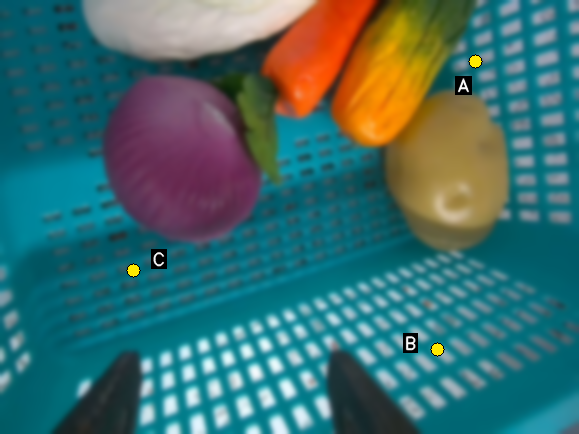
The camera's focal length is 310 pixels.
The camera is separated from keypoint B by 16.5 cm.
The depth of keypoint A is 21.4 cm.
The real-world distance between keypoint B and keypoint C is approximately 16.1 cm.
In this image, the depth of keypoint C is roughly 16.4 cm.
